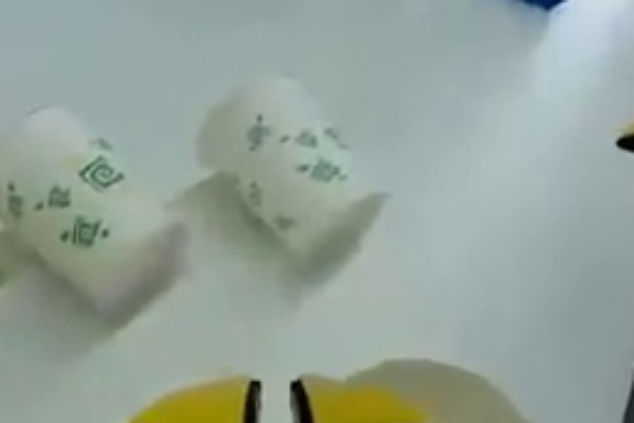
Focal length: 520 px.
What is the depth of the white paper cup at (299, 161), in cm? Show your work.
Actual span ≈ 5.6 cm
Edges: (251, 210), (333, 128)
Apparent span = sqrt((333 - 251)^2 + (210 - 128)^2) = 116 px
Depth = focal length * actual span / apparent span = 520 * 5.6 / 116 = 25.1 cm
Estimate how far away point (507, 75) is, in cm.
46.9
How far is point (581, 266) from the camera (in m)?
0.285
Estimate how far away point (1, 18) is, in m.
0.416
